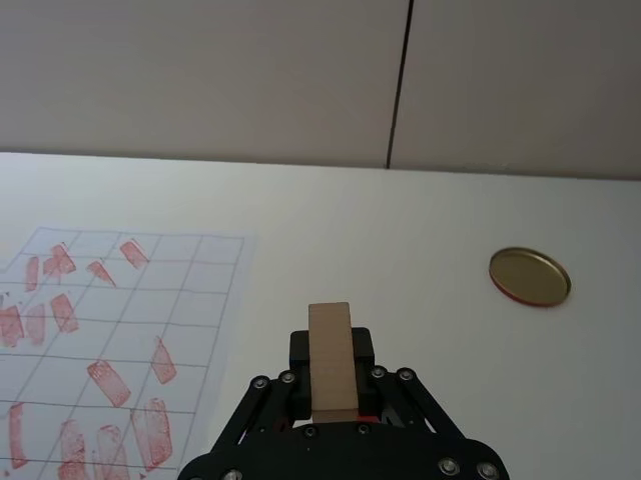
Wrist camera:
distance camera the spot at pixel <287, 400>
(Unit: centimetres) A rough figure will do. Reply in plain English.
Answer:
That's 14 centimetres.
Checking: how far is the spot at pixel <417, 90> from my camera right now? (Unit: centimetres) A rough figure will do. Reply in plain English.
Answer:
It's about 40 centimetres away.
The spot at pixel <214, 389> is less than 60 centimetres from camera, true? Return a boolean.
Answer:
true
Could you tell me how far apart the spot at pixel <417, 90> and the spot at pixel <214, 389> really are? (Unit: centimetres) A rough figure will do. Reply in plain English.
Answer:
Looks like 34 centimetres.
